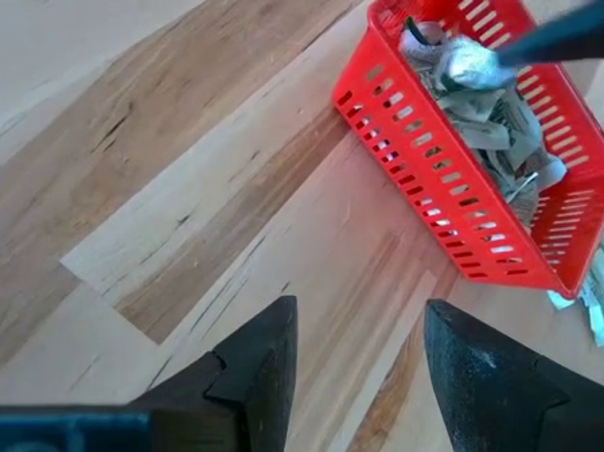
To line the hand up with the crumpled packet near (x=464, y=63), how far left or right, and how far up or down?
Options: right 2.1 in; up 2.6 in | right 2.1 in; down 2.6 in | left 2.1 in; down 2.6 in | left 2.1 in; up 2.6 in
right 2.1 in; up 2.6 in
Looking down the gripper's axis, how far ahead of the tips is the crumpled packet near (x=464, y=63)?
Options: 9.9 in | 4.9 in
4.9 in
